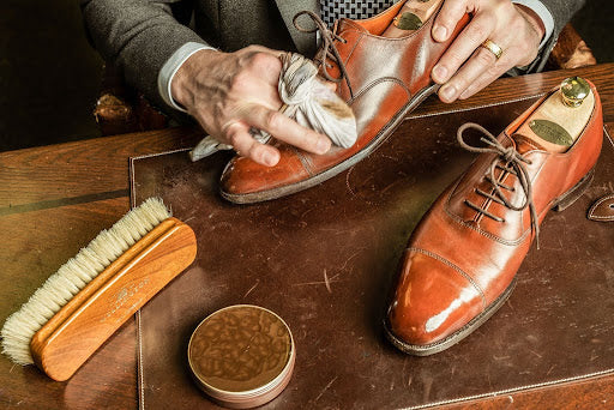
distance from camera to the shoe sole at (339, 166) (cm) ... 82.3
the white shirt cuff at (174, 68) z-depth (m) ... 0.845
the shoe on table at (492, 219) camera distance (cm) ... 74.3
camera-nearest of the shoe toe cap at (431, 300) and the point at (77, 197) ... shoe toe cap at (431, 300)
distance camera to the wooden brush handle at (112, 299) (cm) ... 71.8
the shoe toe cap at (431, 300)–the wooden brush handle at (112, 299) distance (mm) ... 245
